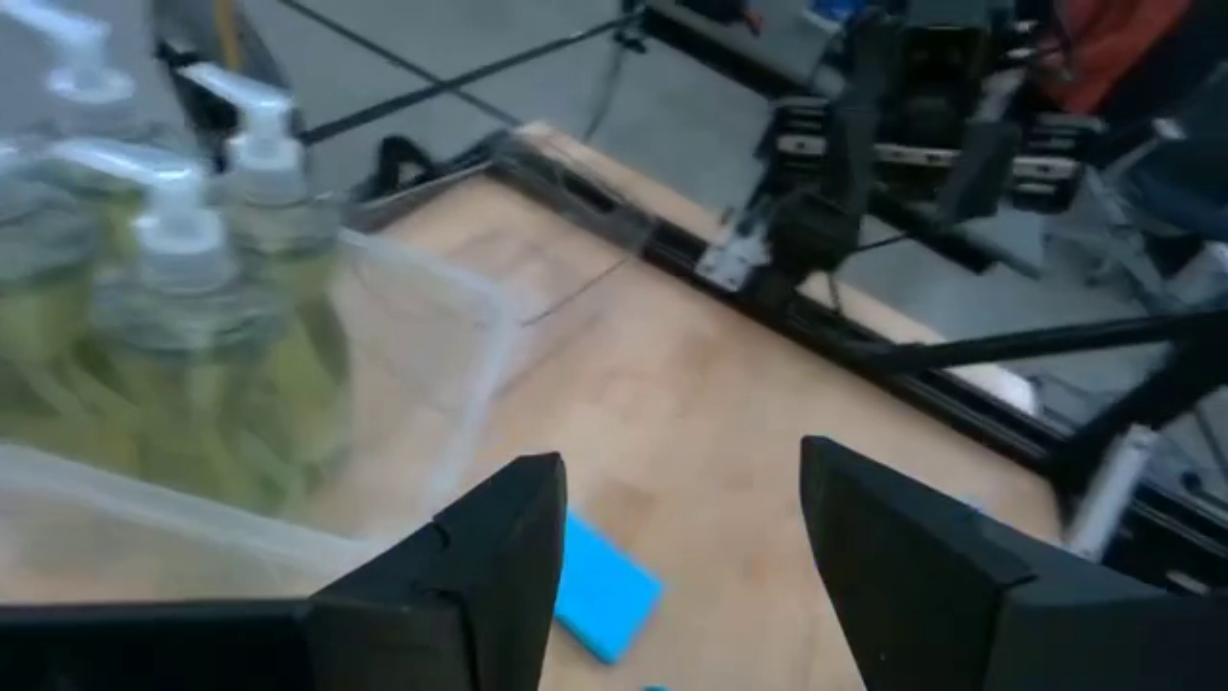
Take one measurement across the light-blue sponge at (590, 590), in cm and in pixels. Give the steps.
Actual span ≈ 6.0 cm
Edges: (564, 624), (620, 553)
Apparent span = √((620 − 564)² + (624 − 553)²) = 90 px
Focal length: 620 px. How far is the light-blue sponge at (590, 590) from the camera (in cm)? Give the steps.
Depth = focal length × actual span / apparent span = 620 × 6.0 / 90 = 41.3 cm
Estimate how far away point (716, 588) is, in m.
0.443
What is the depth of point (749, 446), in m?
0.554
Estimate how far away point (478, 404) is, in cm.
30.3
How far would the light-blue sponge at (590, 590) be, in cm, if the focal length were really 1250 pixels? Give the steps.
Depth = focal length × actual span / apparent span = 1250 × 6.0 / 90 = 83.3 cm
